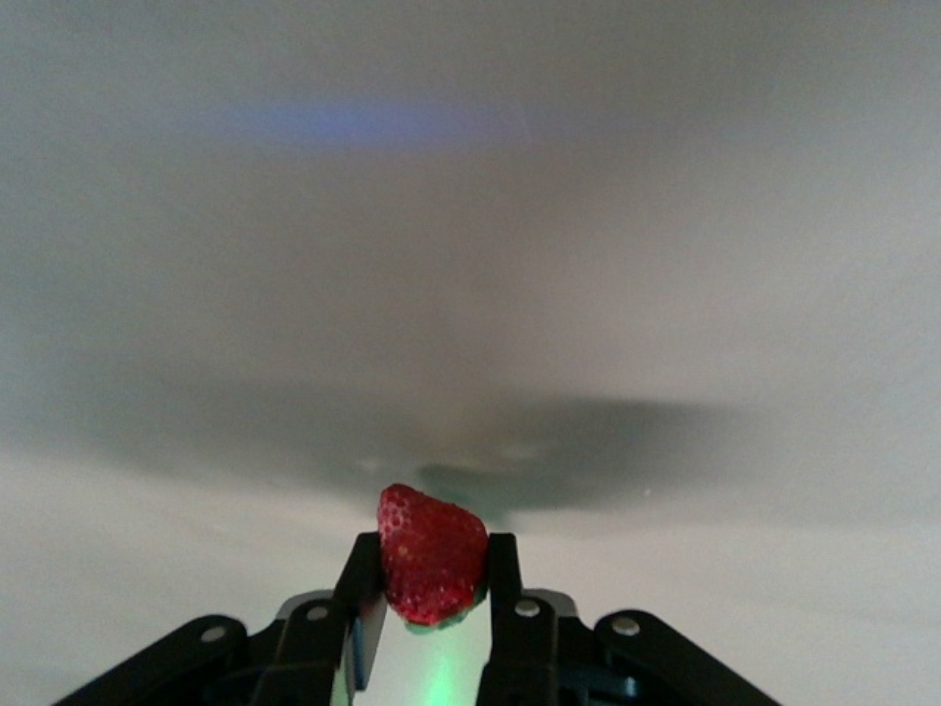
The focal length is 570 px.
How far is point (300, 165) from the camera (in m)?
0.099
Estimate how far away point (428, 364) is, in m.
0.130
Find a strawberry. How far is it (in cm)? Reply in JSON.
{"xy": [433, 540], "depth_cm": 14.1}
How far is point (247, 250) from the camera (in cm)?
11.4
